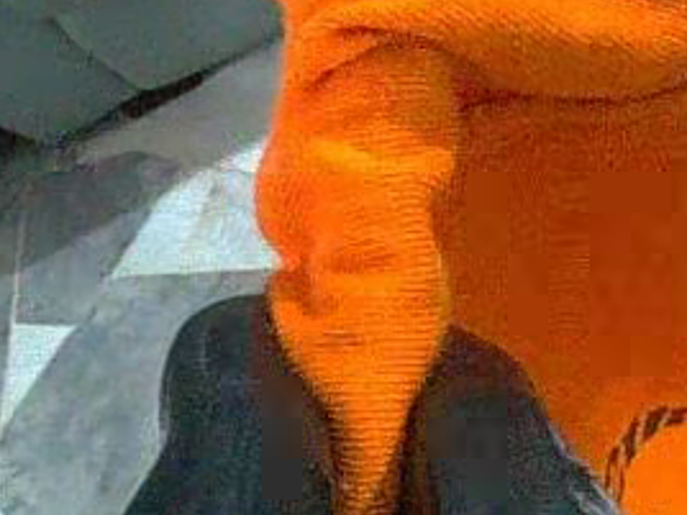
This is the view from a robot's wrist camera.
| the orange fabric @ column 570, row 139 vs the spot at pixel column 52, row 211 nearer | the orange fabric @ column 570, row 139 |
